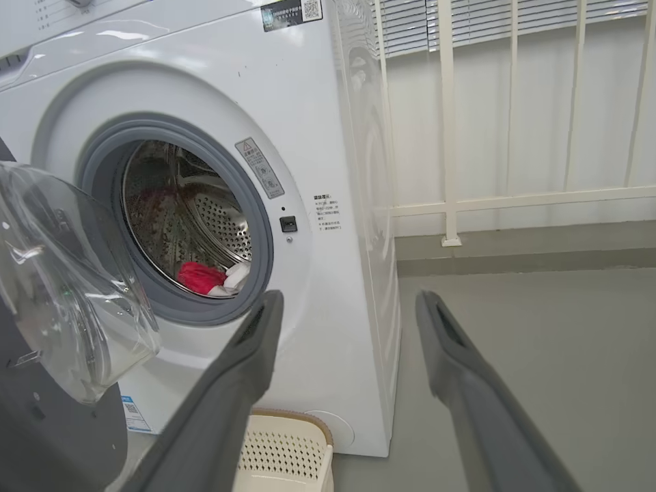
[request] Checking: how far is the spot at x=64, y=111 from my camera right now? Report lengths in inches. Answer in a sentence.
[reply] I'd say 19.6 inches.
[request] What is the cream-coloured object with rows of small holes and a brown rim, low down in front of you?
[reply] A plastic basket.
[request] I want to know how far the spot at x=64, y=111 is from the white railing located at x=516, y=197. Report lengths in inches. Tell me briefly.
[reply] Around 52.8 inches, point to point.
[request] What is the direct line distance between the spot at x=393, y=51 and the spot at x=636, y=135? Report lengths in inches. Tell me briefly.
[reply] Looks like 34.7 inches.
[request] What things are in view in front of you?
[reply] I can see a white washing machine with its door open, some red and white cloth in its drum, a cream basket, a white railing, window blinds and a grey floor.
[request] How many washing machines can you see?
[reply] There is one washing machine.
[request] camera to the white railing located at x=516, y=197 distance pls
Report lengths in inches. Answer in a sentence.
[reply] It's roughly 49.9 inches from the lens.
